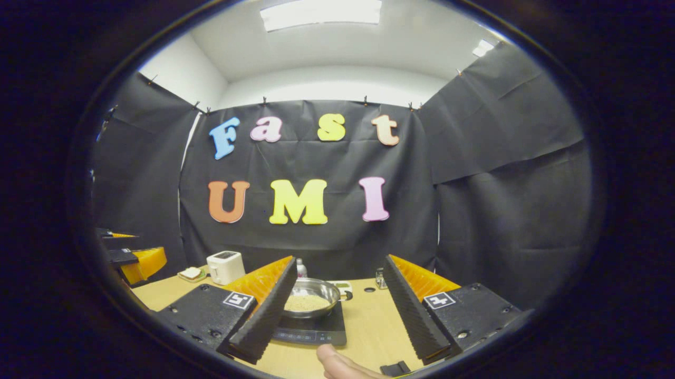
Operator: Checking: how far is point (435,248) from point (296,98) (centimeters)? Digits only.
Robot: 179.1
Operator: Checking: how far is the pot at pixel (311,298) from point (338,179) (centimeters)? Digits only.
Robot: 80.6
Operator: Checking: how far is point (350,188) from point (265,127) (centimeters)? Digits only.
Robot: 83.6
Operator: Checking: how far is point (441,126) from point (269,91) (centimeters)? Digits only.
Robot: 162.5
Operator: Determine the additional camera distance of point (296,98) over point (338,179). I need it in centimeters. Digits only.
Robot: 20.1
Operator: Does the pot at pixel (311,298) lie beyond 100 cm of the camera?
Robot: no
